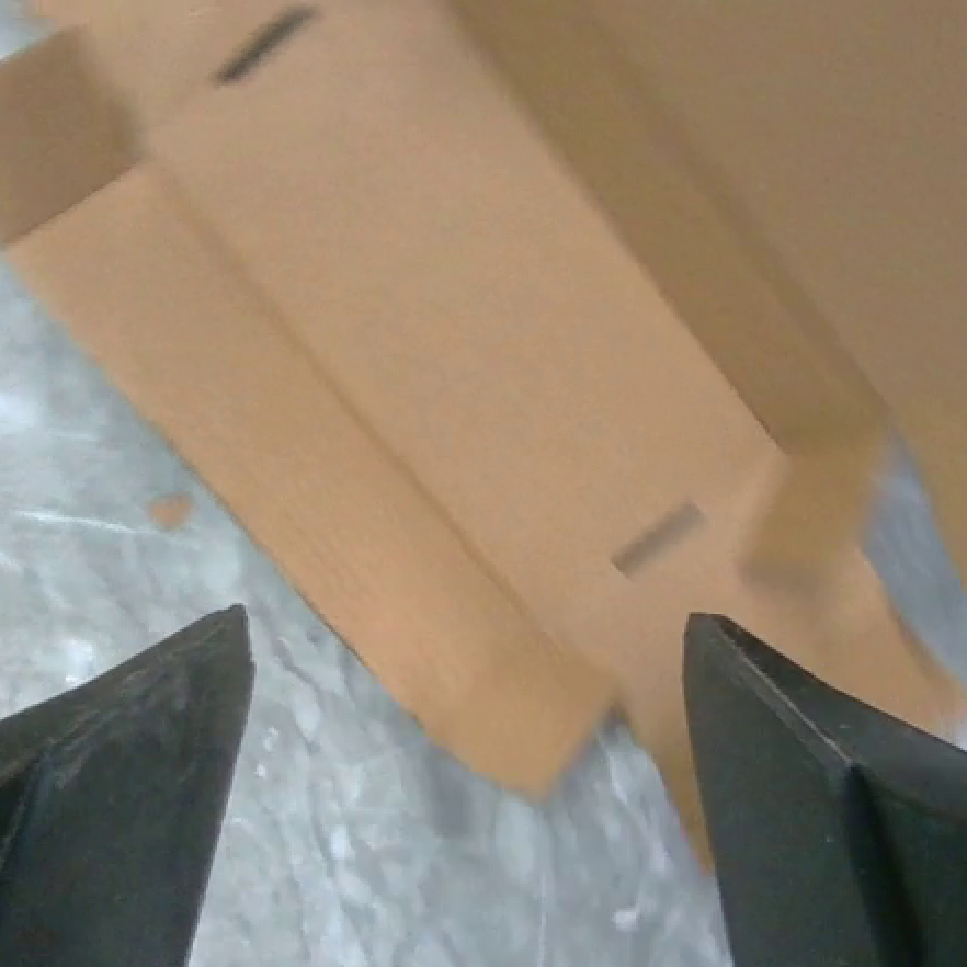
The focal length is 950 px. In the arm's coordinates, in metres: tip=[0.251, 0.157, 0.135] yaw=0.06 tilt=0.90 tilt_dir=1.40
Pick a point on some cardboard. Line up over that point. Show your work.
Cardboard: pixel (277, 198)
Spot straight below the gripper: (367, 585)
Gap right in the image ~ -0.025 m
Gap up in the image ~ 0.109 m
Image right, in the arm's axes = (cos(yaw), sin(yaw)) = (cos(0.06), sin(0.06)) = (0.998, 0.060)
Image up, in the arm's axes = (-sin(yaw), cos(yaw)) = (-0.060, 0.998)
Move = gap right * image right + gap up * image up = -0.025 * (0.998, 0.060) + 0.109 * (-0.060, 0.998) = (-0.031, 0.107) m
Goal = tip + move = (0.251, 0.157) + (-0.031, 0.107) = (0.220, 0.264) m
Distance to move = sqrt((-0.031)**2 + 0.107**2) = 0.111 m
Lined up before moving (within 0.02 m)? 0.111 >= 0.02, so no
